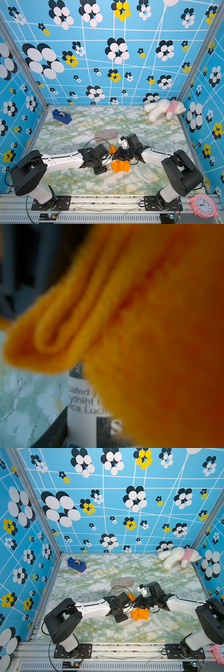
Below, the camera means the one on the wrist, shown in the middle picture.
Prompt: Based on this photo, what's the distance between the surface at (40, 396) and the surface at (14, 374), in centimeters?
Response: 2.8 cm or so.

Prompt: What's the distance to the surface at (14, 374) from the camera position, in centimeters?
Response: Depth: 11.3 cm.

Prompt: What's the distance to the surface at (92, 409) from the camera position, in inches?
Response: Looks like 2.6 in.

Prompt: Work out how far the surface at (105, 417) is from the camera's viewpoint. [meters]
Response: I'd say 0.066 m.

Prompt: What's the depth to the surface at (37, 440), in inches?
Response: 2.8 in or so.

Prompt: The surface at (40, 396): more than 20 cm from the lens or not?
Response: no

